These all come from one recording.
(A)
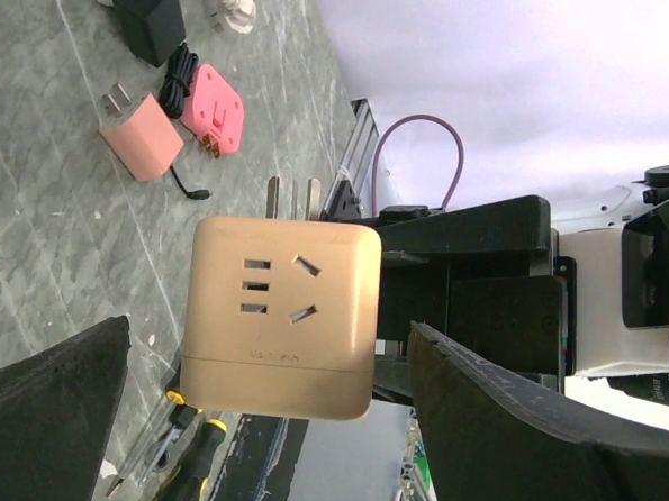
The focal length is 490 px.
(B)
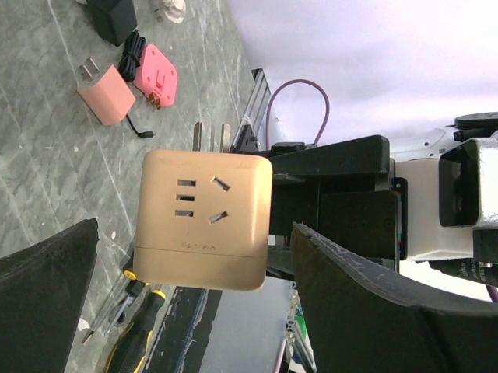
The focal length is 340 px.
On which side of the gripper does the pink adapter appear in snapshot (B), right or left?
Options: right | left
left
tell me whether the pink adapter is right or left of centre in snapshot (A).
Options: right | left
left
